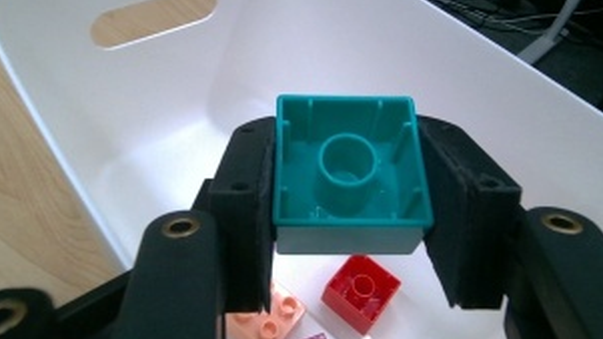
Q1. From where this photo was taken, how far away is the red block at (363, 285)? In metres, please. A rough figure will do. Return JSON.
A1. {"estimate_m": 0.25}

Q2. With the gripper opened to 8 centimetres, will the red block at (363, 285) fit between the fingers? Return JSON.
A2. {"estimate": true}

